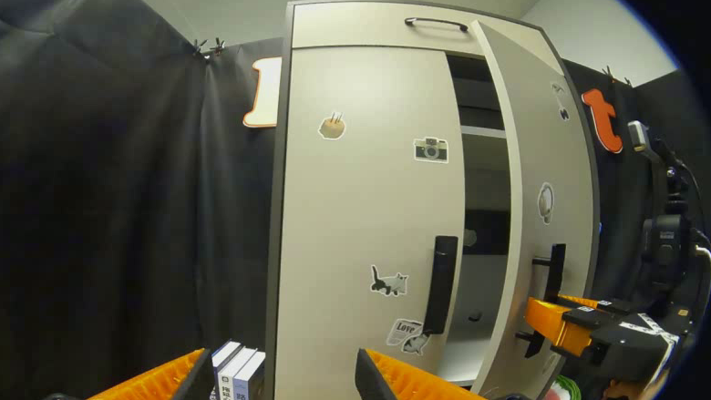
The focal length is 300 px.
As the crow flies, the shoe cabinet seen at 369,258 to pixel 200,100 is 89 cm.
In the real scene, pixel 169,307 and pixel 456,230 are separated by 76 cm, point to point.
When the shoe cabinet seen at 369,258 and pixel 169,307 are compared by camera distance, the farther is pixel 169,307.
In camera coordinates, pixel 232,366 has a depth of 48 cm.
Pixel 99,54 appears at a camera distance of 35 cm.
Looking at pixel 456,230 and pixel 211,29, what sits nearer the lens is pixel 456,230.
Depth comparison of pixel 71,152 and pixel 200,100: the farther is pixel 200,100.
